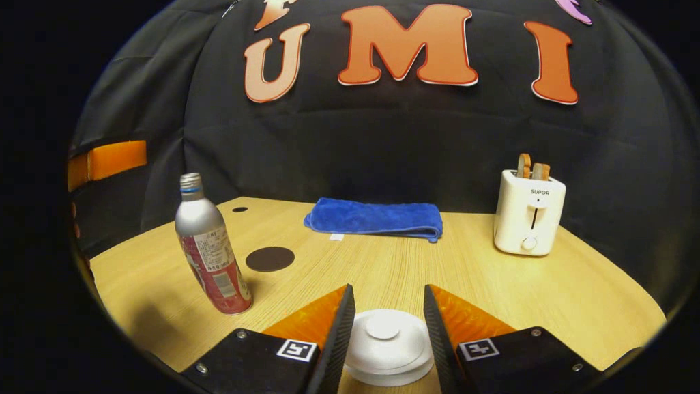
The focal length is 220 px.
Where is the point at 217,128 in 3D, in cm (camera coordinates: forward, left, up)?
(74.7, 56.7, 31.4)

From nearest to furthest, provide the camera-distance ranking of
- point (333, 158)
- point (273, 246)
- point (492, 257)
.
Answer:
point (492, 257) → point (273, 246) → point (333, 158)

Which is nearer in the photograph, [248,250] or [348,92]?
[248,250]

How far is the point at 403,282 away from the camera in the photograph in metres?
0.300

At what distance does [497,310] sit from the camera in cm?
19.7

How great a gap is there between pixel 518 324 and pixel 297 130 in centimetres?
70.7

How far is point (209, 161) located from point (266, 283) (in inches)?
29.70

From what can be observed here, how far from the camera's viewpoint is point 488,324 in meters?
0.076

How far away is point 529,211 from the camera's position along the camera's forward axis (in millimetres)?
279

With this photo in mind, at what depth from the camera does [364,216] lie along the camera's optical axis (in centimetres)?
53.4

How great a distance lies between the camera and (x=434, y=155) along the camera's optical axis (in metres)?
0.514

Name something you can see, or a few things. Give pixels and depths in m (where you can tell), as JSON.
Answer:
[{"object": "bottle", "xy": [211, 247], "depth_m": 0.200}, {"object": "wooden table", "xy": [562, 298]}, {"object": "coaster", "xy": [269, 259], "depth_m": 0.390}, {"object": "white lid", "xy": [388, 346]}]

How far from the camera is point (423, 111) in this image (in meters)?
0.480

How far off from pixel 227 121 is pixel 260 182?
31.7 cm

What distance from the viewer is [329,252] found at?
0.414 metres

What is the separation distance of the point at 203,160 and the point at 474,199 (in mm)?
1027

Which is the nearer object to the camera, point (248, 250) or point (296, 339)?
point (296, 339)

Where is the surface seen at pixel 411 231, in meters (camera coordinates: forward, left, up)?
(0.467, -0.135, -0.087)
